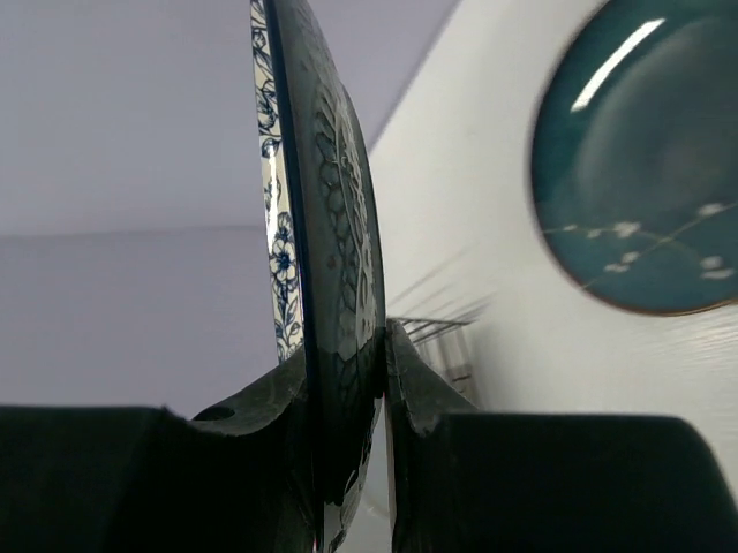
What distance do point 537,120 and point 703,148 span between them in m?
0.132

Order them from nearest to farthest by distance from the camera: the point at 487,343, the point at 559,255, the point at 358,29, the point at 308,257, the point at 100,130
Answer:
the point at 308,257, the point at 559,255, the point at 487,343, the point at 358,29, the point at 100,130

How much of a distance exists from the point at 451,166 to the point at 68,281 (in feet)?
2.592

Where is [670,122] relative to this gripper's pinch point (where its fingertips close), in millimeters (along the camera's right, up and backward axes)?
(189, 114, -133)

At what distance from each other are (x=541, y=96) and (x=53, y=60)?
0.525 meters

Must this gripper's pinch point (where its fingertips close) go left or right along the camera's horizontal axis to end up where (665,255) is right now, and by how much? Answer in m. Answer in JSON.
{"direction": "right", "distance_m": 0.188}

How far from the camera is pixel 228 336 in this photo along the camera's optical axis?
3.125 ft

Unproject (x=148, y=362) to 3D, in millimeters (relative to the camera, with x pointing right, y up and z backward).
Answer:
(-455, -176, -885)

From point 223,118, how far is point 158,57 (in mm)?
130

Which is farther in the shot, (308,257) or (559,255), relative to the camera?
(559,255)

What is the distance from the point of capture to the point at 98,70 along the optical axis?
528mm

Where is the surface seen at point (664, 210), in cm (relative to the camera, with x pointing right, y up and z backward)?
(18.4, 4.1, -28.8)

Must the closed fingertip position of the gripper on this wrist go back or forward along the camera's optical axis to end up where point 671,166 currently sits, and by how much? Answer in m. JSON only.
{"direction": "forward", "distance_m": 0.135}

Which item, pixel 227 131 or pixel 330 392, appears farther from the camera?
pixel 227 131

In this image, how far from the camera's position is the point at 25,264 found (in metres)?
0.865

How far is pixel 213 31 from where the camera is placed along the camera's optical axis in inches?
19.74

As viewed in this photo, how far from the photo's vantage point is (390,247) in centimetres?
72.8

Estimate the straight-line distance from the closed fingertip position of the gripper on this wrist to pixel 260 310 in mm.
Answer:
883

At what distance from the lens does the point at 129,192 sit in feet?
2.609

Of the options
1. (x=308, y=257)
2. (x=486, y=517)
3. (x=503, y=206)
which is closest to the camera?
(x=486, y=517)

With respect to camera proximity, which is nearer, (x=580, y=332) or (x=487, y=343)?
(x=580, y=332)

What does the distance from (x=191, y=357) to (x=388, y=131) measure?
1.948 feet

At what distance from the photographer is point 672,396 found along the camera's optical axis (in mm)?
298

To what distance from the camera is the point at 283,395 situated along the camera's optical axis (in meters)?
0.084

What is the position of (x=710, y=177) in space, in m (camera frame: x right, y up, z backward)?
(0.195, 0.056, -0.263)

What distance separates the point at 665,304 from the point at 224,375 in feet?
2.742

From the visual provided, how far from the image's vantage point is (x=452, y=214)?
54.5 centimetres
